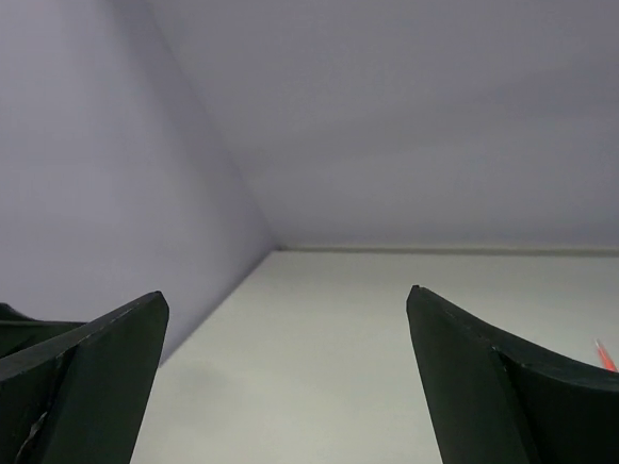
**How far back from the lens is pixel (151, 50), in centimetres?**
89.2 centimetres

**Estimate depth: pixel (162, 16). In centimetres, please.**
93.5 centimetres

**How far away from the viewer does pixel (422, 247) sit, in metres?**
0.850 metres

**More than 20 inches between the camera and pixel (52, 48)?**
yep

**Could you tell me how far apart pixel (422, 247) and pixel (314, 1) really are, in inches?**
19.3 inches

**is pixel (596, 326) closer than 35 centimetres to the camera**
nope

